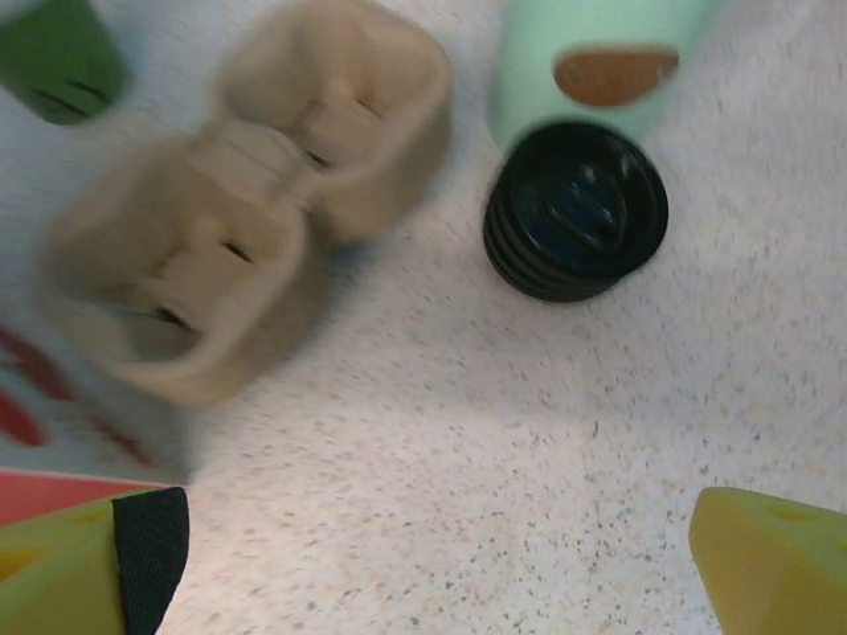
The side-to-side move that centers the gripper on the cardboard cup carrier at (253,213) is 80 mm left.
